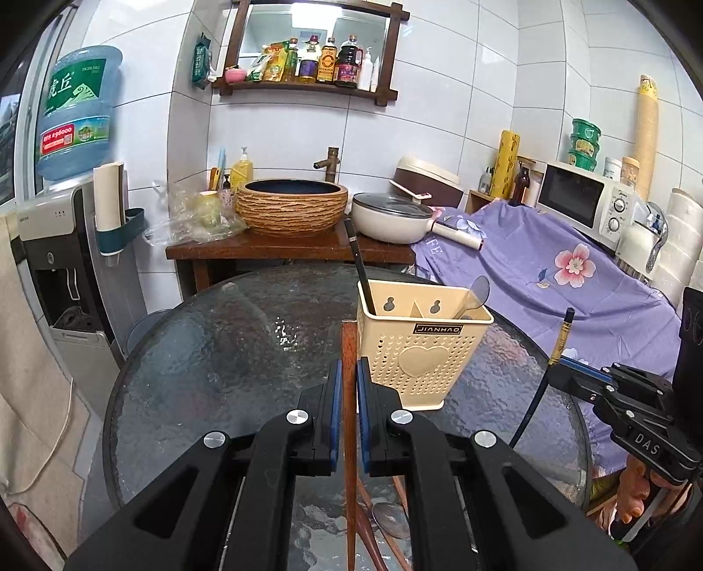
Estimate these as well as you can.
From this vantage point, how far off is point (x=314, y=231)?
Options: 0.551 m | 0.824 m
0.824 m
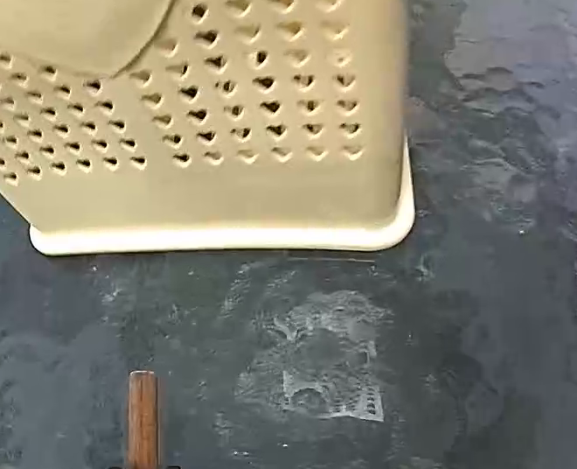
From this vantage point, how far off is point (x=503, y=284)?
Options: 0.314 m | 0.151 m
0.151 m
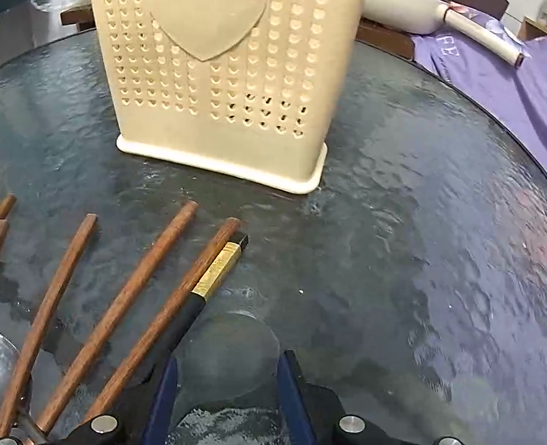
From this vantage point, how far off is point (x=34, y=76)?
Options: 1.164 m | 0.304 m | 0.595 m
0.304 m
